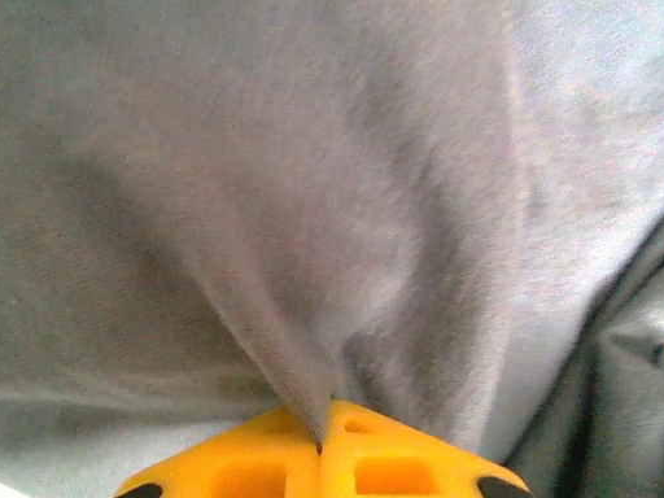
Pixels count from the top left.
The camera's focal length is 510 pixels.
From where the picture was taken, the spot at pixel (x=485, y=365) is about 99 mm away.
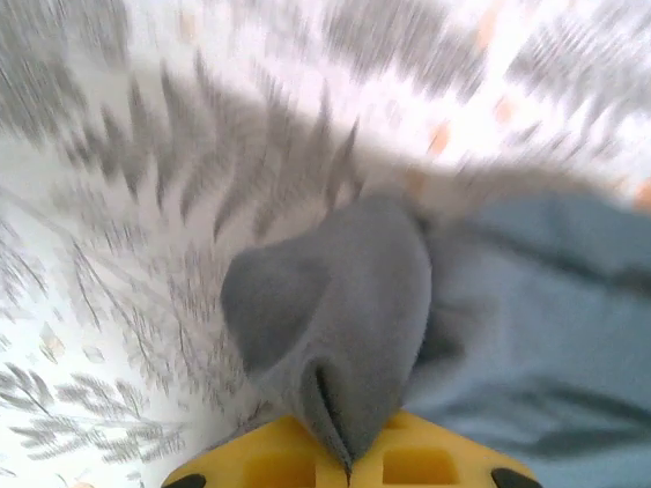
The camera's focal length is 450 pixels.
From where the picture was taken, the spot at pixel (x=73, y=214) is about 217 mm away.
